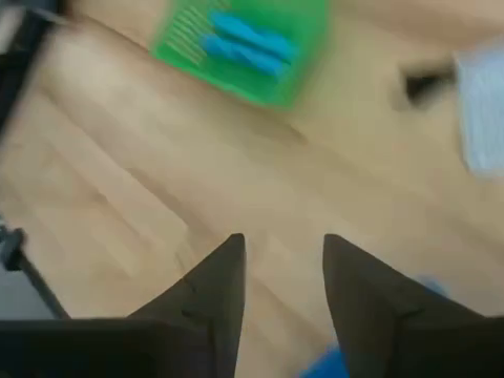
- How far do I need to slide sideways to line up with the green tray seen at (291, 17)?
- Right: 2.5 cm.
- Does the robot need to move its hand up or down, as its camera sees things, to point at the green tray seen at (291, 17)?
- Up.
